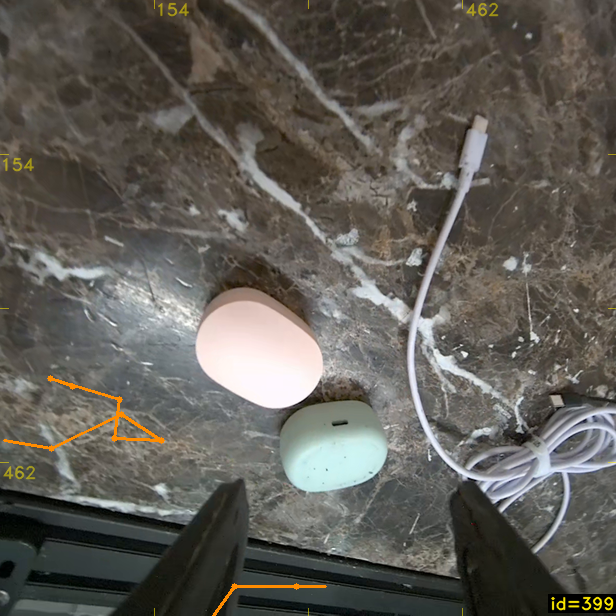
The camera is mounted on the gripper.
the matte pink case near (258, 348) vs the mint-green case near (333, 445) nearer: the matte pink case
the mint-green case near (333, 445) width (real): 6 cm
